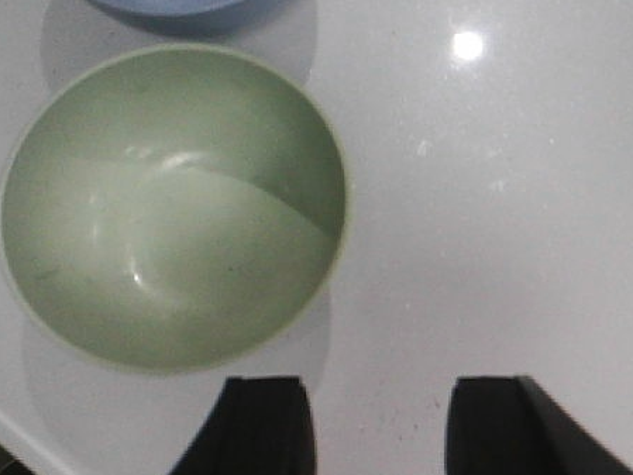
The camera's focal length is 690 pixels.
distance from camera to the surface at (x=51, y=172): 28.4 centimetres
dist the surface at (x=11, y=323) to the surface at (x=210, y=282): 9.0 centimetres
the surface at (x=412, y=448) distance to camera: 29.2 centimetres
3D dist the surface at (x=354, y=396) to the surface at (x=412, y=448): 3.3 centimetres
